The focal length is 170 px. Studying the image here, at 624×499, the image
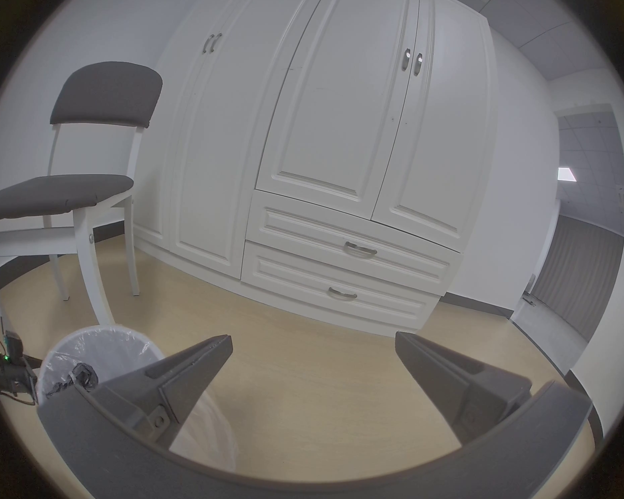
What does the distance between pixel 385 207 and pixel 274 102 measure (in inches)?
19.79

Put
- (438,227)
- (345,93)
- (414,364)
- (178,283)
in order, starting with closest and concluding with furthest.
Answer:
(414,364)
(345,93)
(438,227)
(178,283)

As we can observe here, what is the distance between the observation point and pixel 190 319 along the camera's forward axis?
1.628ft

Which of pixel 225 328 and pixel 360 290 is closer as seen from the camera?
pixel 225 328

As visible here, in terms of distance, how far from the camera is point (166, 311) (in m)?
0.480

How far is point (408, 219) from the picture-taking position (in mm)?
525

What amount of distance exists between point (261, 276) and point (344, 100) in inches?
26.85

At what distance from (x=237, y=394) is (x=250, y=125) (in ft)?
2.596

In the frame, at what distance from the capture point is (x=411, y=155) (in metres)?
0.466

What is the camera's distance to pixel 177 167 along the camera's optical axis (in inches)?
21.89

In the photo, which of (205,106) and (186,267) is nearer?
(205,106)

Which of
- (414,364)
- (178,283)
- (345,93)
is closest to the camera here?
(414,364)

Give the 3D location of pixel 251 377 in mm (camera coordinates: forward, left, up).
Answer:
(389, 164, -345)

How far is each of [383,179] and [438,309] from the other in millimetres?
1084

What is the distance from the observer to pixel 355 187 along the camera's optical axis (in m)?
0.520

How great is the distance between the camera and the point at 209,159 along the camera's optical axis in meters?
0.537

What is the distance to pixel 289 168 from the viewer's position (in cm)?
52.3

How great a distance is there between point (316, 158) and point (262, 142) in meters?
0.189

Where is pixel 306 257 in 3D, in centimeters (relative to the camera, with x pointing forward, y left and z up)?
(60.3, 1.8, -2.9)

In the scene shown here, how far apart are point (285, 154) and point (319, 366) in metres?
0.679

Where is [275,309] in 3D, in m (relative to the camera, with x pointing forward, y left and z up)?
(0.693, 0.150, -0.252)

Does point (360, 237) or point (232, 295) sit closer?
point (360, 237)

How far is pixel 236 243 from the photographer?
0.622 metres
